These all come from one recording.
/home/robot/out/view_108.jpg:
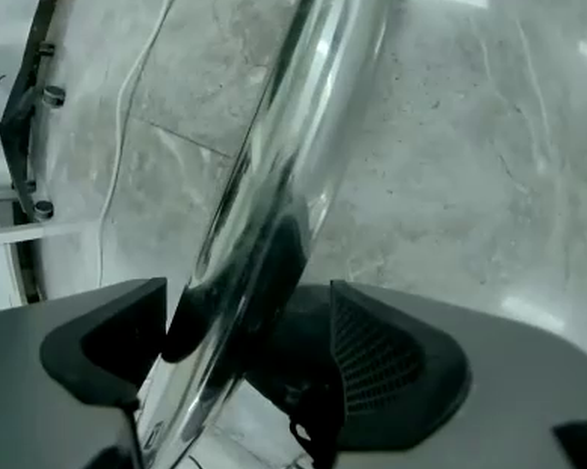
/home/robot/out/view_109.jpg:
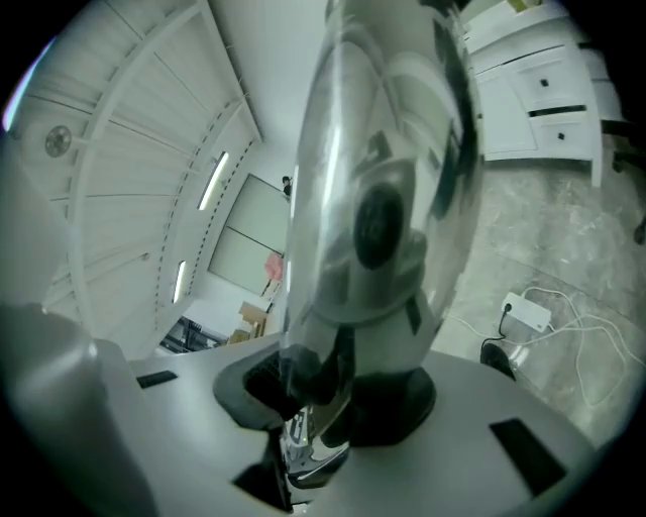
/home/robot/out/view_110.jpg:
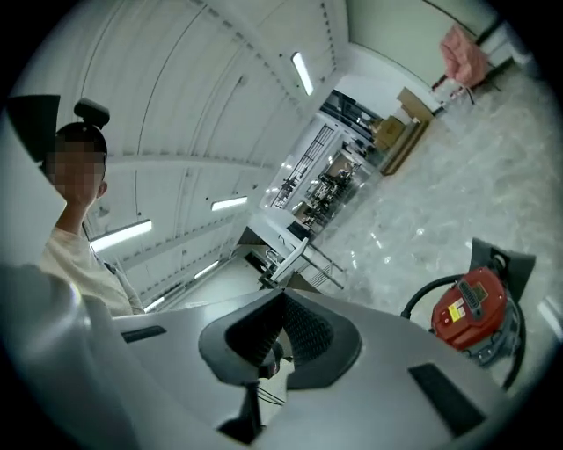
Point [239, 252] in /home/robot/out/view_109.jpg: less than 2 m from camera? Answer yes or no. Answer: No.
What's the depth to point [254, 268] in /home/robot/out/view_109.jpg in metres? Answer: 4.757
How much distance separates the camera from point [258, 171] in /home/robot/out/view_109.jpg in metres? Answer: 3.854
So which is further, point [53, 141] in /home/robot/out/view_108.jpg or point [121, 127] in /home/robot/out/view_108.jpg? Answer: point [53, 141] in /home/robot/out/view_108.jpg
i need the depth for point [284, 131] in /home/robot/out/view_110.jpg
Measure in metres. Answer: 3.089
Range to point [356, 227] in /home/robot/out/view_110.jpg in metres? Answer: 2.686
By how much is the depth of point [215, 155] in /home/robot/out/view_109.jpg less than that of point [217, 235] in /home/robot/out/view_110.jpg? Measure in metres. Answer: 1.654
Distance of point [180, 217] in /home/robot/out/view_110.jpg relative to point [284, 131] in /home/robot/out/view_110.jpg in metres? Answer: 3.251
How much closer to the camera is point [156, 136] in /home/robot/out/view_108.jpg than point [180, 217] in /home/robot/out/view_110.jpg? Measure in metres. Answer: 2.119
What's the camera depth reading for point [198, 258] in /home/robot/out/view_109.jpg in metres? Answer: 4.134
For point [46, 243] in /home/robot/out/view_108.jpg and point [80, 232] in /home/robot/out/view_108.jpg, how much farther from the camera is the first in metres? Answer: 0.221
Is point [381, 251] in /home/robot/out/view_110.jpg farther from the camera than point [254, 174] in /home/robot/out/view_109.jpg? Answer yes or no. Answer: No.
